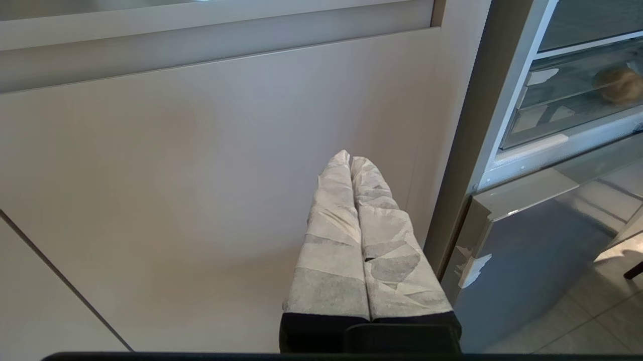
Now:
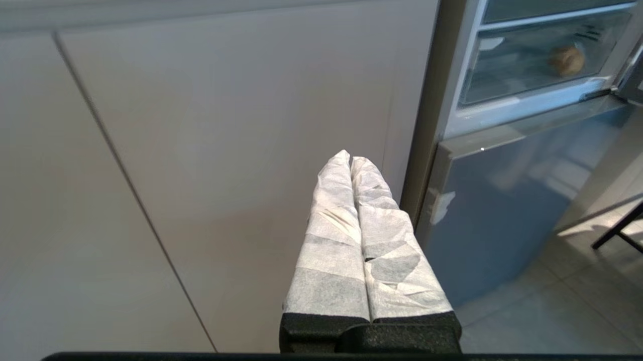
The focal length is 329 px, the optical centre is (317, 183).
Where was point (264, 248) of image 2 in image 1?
[259, 326]
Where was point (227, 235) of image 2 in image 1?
[212, 321]
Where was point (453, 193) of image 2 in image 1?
[488, 256]
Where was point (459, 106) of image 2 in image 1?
[499, 151]
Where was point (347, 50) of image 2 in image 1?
[363, 100]
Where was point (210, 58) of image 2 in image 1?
[171, 125]
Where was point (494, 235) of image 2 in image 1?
[527, 284]
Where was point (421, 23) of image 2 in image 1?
[460, 58]
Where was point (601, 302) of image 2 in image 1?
[642, 345]
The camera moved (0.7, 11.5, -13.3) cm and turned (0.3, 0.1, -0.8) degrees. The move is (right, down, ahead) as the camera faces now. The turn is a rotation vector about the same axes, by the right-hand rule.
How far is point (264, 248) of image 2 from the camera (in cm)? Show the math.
In image 1: (259, 326)
Lens distortion: small
Without the rotation = (259, 326) rotated by (-0.3, -0.1, 0.8) degrees = (256, 327)
Shift in y = 327 − 248 = 79 px
Pixels from centre = 327 − 183 = 144 px
Depth = (focal length × move down − pixels from centre × move ahead) ÷ shift = (329 × 11.5 − 144 × (-13.3)) ÷ 79 = (3783.5 − (-1915.2)) ÷ 79 = 5698.7 ÷ 79 = 72.1 cm
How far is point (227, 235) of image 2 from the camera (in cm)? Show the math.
In image 1: (212, 321)
Lens distortion: small
Without the rotation = (212, 321) rotated by (-0.3, -0.1, 0.8) degrees = (209, 322)
Shift in y = 322 − 235 = 87 px
Pixels from centre = 322 − 183 = 139 px
Depth = (focal length × move down − pixels from centre × move ahead) ÷ shift = (329 × 11.5 − 139 × (-13.3)) ÷ 87 = (3783.5 − (-1848.7)) ÷ 87 = 5632.2 ÷ 87 = 64.7 cm
